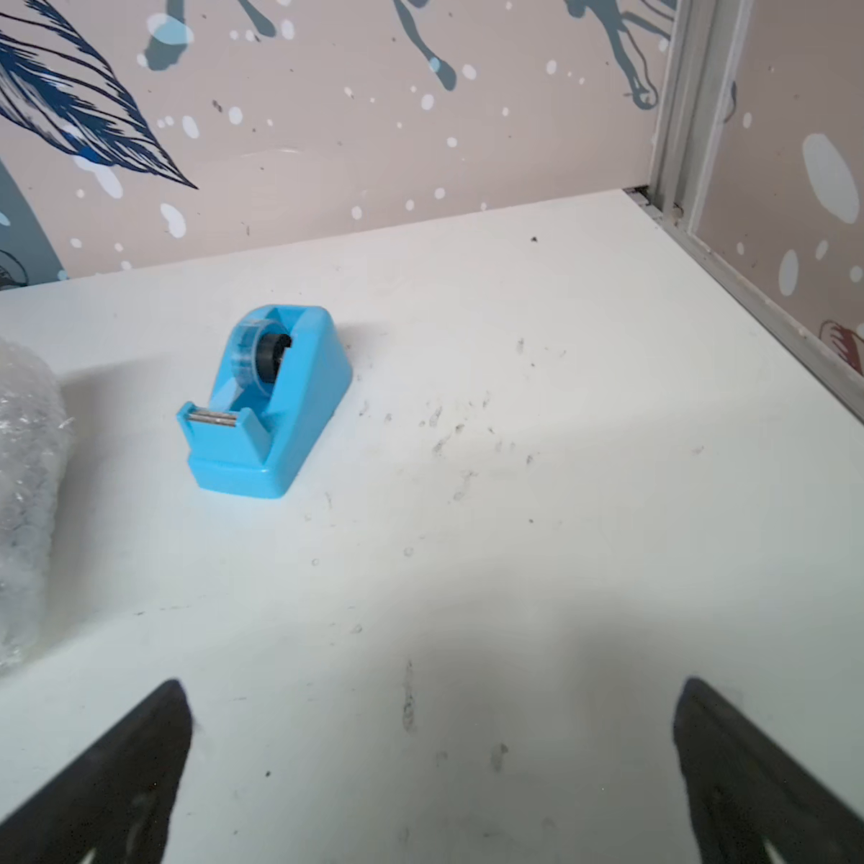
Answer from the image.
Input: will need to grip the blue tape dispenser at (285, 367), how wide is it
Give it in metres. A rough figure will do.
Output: 0.06
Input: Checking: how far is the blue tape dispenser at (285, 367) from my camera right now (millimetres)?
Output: 247
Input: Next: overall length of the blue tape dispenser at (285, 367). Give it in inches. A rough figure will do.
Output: 4
